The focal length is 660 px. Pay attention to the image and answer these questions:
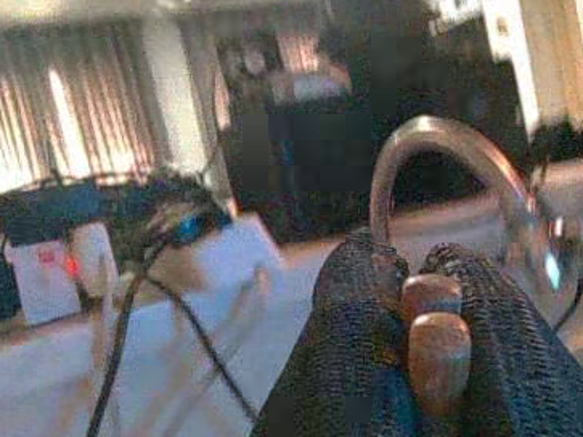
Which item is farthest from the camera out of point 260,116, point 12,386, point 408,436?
point 260,116

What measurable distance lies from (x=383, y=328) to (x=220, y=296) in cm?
45.5

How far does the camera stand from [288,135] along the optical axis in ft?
2.344

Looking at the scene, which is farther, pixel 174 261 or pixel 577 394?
pixel 174 261

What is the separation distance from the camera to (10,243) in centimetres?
54.2

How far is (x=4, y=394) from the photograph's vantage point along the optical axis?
472 mm

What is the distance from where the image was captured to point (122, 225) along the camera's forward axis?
556 mm

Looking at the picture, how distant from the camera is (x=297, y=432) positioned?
0.061 m

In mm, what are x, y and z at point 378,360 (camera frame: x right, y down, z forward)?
(9, 15, 67)

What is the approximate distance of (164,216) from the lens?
1.854 feet

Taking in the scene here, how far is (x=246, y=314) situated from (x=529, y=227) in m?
0.237

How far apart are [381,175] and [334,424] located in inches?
19.25

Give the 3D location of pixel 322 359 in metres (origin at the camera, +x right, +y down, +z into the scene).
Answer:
(0.003, 0.015, 0.067)

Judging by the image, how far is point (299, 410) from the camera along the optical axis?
0.208 ft

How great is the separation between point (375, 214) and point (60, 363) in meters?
0.270

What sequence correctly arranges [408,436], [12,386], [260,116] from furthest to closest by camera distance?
1. [260,116]
2. [12,386]
3. [408,436]

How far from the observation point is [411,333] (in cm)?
6.9

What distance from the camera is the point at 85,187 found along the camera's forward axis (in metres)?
0.557

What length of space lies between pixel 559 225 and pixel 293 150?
14.68 inches

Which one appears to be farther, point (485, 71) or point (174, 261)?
point (485, 71)

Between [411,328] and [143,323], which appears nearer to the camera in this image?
[411,328]

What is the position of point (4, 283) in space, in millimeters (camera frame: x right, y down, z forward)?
(-226, 52, 539)

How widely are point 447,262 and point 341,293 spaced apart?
0.016 meters
